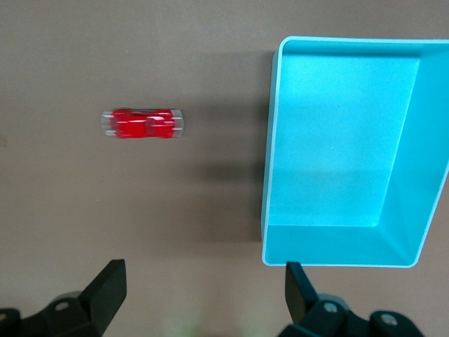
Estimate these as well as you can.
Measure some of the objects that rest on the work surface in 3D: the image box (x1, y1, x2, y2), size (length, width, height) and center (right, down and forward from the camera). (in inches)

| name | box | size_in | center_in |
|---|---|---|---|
| red toy car | [102, 108, 183, 138] | [5.1, 1.7, 1.2] | [-5.2, -2.8, 16.7] |

